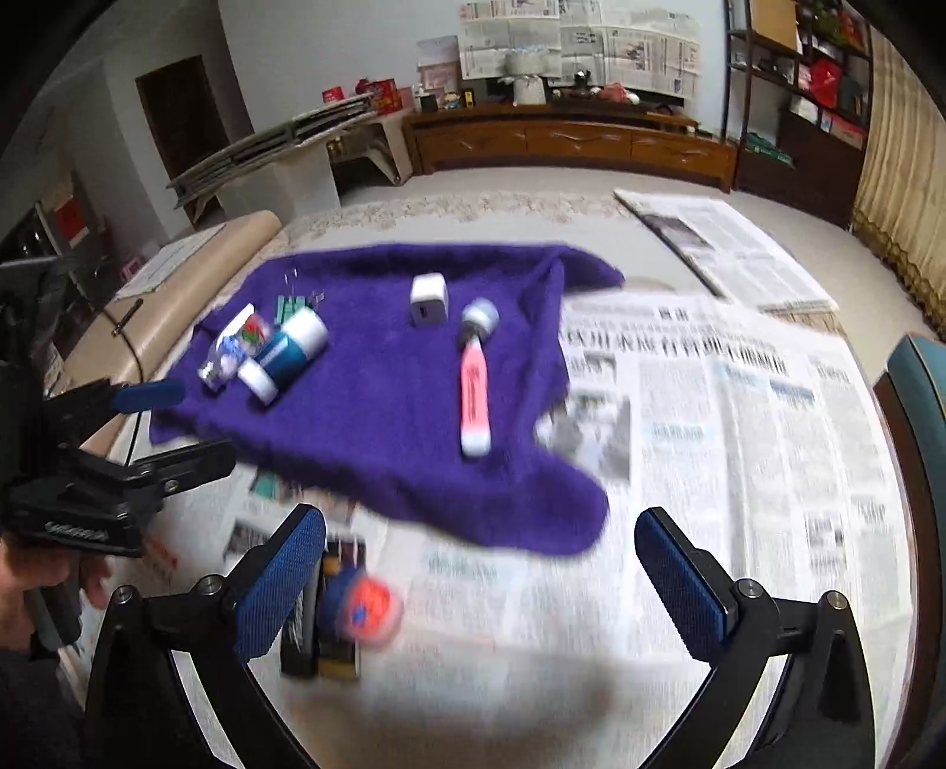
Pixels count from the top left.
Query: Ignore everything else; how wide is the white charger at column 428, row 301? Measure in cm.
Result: 2.8cm.
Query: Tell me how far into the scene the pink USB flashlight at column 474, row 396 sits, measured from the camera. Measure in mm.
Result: 211mm.
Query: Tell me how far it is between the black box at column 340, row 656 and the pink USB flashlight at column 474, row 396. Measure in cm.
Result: 15.9cm.
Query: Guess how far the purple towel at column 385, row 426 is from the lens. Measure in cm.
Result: 22.0cm.
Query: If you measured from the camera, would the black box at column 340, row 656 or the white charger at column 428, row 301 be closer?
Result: The black box.
